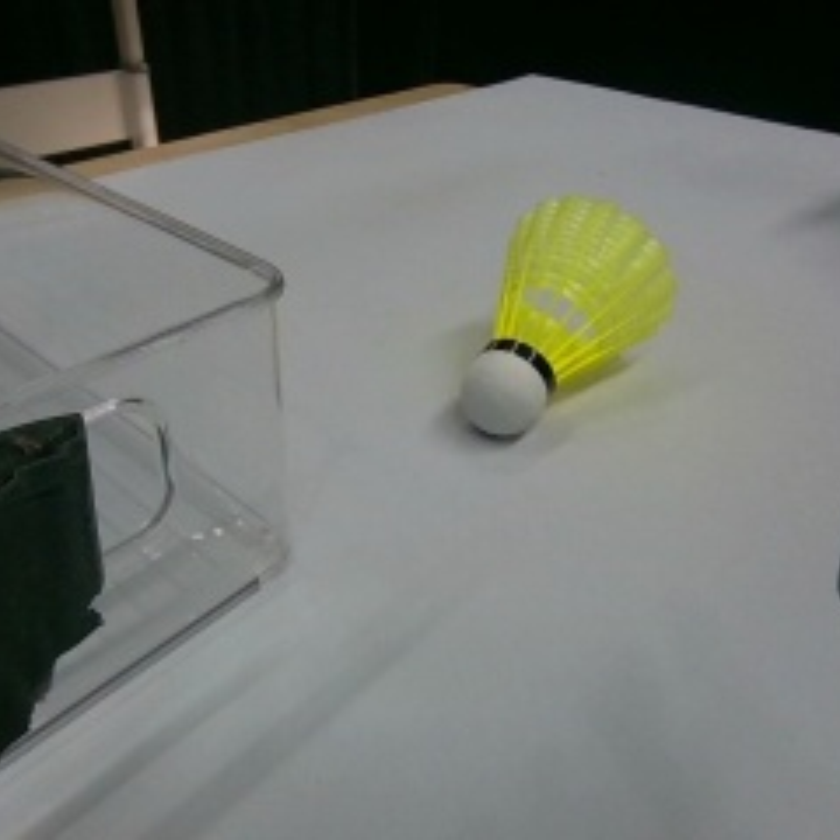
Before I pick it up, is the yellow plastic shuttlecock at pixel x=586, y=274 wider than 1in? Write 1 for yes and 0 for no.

1

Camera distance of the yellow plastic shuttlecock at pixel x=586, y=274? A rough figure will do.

10in or so.

